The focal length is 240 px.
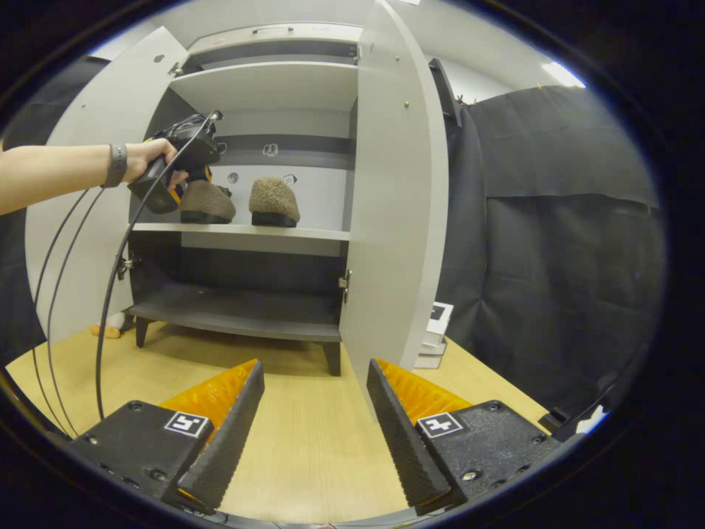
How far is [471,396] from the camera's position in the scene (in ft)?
1.24

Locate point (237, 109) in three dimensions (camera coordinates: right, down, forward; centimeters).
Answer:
(-33.1, -56.7, 52.1)

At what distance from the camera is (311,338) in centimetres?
36.9

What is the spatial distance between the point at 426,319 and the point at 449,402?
8.6 centimetres

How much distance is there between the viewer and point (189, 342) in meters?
0.42

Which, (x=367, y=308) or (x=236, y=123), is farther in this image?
(x=236, y=123)

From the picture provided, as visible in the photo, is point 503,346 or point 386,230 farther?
point 503,346

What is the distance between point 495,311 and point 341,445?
1.05 metres

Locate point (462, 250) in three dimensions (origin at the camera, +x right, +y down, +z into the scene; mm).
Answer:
(519, -77, 1021)

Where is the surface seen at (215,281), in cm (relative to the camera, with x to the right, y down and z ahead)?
(-38.5, 5.2, 58.5)

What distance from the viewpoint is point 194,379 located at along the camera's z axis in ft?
1.02

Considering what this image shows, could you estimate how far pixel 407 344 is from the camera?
0.558 feet

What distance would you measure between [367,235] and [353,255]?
6.9 centimetres

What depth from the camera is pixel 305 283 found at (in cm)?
62.6

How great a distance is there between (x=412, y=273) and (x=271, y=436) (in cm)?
31.0

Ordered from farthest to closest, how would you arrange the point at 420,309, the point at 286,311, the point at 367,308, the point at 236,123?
the point at 236,123, the point at 286,311, the point at 367,308, the point at 420,309

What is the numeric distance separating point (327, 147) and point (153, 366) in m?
0.76

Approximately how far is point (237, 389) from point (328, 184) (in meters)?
0.62

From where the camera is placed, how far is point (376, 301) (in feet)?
0.79

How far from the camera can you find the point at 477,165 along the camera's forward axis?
965 mm

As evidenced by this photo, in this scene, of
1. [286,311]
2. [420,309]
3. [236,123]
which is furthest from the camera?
[236,123]

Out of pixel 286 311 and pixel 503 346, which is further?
pixel 503 346

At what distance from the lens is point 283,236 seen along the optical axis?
0.60m
